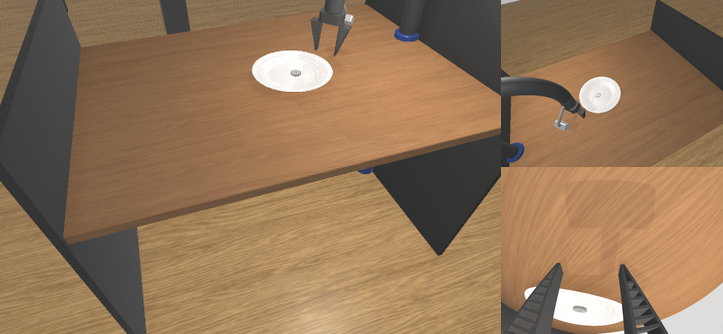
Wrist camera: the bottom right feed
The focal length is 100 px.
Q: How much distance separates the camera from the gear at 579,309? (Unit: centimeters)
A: 20.7 centimeters.
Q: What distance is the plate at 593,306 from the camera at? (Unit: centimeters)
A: 21.1 centimeters.
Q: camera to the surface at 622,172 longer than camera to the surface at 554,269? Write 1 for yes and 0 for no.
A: 0
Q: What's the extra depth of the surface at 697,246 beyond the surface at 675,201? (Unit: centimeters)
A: 3.8 centimeters.
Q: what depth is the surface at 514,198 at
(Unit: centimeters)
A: 6.7 centimeters.
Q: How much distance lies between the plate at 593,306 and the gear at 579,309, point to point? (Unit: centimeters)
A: 3.3 centimeters.
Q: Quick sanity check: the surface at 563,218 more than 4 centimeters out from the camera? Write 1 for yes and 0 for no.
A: 1
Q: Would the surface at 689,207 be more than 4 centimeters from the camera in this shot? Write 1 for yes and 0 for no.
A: 1
